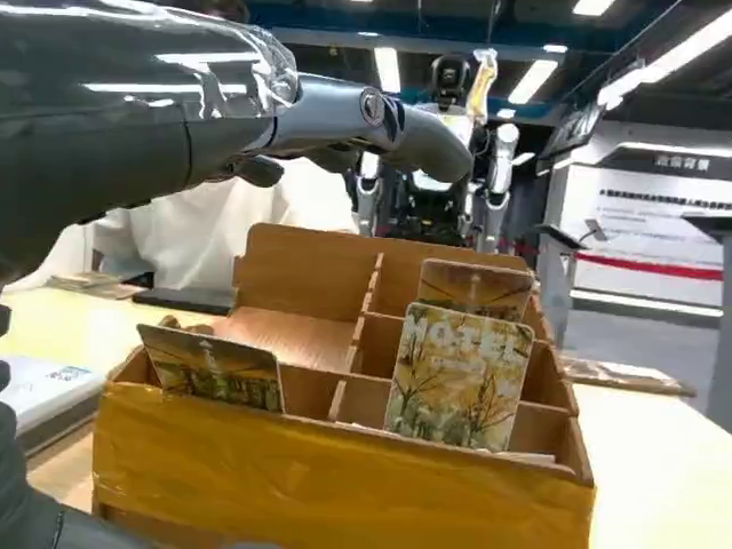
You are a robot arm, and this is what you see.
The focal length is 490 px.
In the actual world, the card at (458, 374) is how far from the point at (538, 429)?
4.1 cm
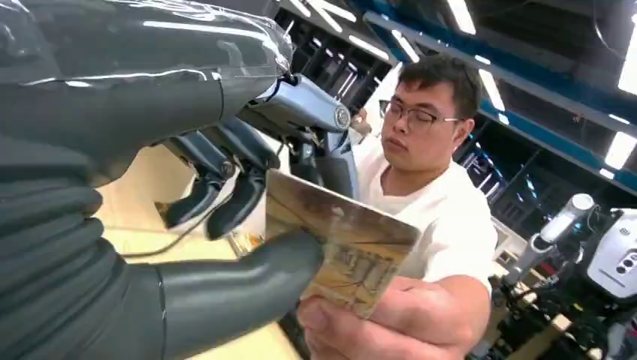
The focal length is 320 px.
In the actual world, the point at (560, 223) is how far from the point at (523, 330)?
56.0 cm
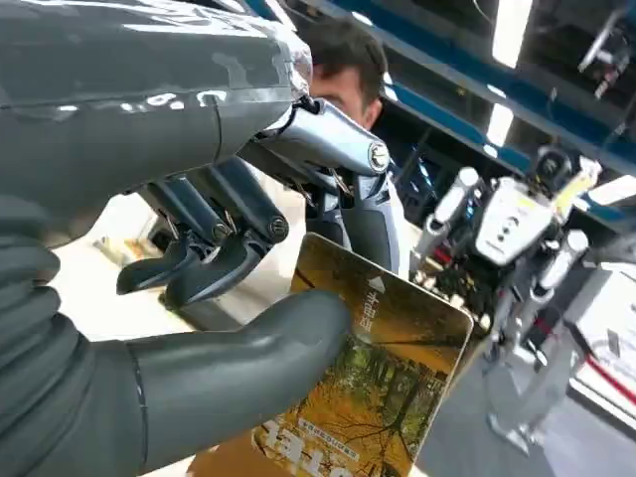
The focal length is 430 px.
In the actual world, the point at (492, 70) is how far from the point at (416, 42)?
70.1 cm
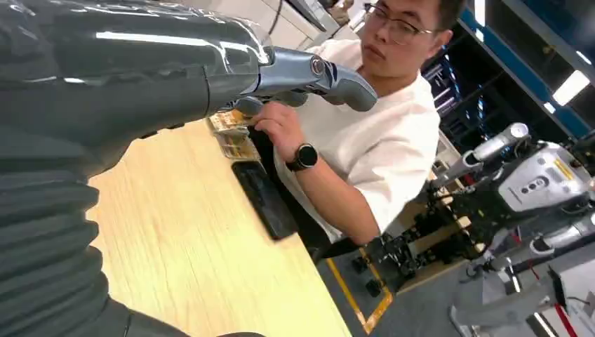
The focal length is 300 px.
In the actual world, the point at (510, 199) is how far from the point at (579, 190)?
27.4 cm
